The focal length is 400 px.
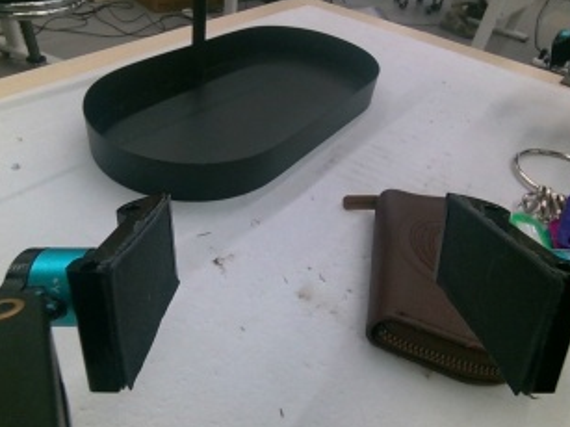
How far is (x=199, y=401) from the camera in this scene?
0.549 feet

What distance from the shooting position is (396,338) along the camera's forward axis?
0.188m

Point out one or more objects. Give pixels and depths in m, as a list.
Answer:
- pouch [411, 271]: 0.203 m

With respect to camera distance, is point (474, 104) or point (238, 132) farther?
point (474, 104)

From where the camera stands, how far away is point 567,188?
332 millimetres

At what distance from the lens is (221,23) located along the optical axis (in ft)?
1.722

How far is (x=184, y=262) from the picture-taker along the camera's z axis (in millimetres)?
221

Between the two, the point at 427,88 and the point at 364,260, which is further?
the point at 427,88

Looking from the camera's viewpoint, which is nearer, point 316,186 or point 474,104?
point 316,186

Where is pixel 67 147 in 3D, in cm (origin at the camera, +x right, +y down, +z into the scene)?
(-15.6, -4.7, 28.3)

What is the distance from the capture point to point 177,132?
31.4cm

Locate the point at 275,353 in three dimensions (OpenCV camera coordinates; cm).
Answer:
(-0.4, 6.6, 18.9)

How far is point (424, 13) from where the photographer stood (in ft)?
10.026

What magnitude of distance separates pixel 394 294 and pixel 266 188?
0.399 feet

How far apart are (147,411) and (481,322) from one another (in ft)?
0.442

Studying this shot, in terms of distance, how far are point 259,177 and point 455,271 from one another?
0.594 feet

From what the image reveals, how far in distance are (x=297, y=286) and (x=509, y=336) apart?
144mm

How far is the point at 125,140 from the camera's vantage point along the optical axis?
29.7 cm
